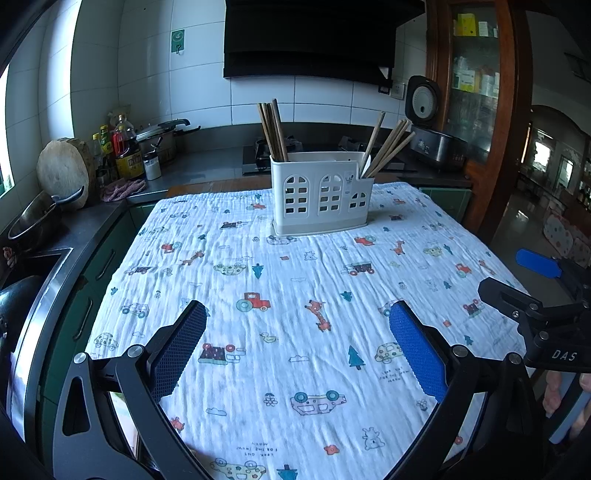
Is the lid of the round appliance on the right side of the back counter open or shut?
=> The lid is open.
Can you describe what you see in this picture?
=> A kitchen with dark counters and green cabinets, where a white basket of wooden sticks stands on a surface covered by a printed cloth, with black gripper jaws with blue pads in the foreground.
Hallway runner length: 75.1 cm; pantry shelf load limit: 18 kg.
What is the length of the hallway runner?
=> The hallway runner is 75.1 cm long.
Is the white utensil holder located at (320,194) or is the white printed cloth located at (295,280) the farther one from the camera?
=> The white utensil holder.
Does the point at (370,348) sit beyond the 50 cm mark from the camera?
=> no
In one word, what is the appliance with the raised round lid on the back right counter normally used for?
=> Cooking
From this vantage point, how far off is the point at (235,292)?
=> About 30.9 cm from the camera.
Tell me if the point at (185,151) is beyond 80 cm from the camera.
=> yes
